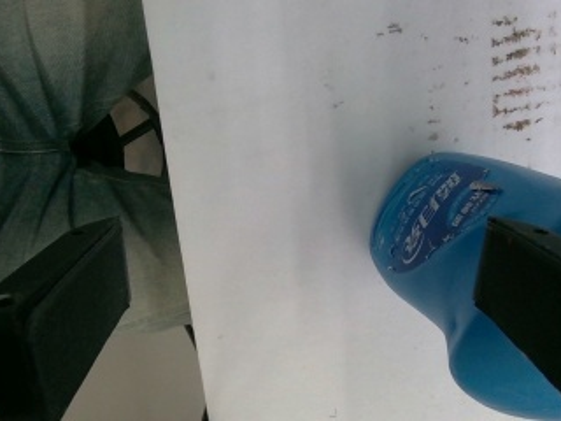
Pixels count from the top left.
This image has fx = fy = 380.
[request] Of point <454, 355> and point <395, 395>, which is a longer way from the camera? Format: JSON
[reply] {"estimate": "point <395, 395>"}
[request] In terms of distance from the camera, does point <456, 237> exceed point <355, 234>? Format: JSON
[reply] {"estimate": false}
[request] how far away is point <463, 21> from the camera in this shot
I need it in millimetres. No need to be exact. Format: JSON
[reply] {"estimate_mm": 245}
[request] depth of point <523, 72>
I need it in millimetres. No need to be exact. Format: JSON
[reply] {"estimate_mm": 250}
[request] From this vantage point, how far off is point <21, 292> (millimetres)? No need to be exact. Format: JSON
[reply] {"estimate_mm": 62}
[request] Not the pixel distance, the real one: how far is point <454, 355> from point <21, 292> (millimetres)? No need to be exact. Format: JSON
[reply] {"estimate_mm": 131}
